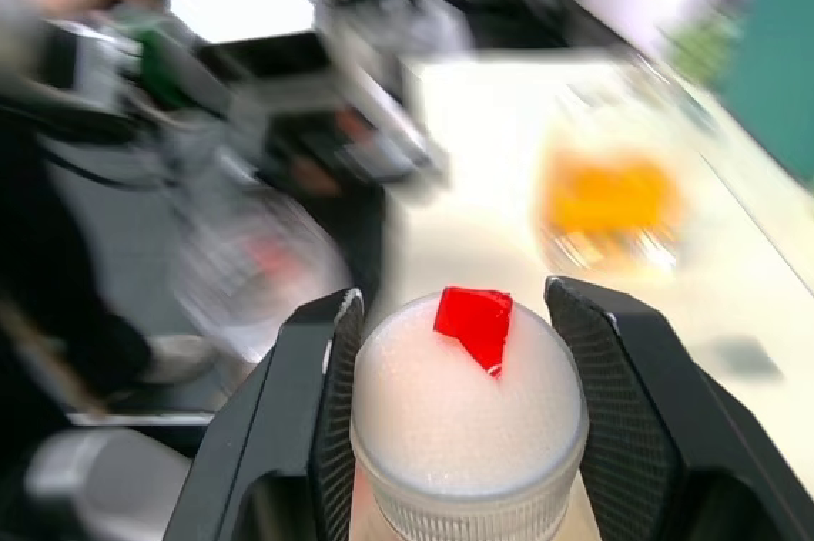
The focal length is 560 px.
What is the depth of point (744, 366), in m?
0.339
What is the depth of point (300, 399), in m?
0.068
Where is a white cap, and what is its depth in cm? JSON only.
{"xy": [469, 454], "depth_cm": 7.6}
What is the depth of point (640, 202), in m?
0.382
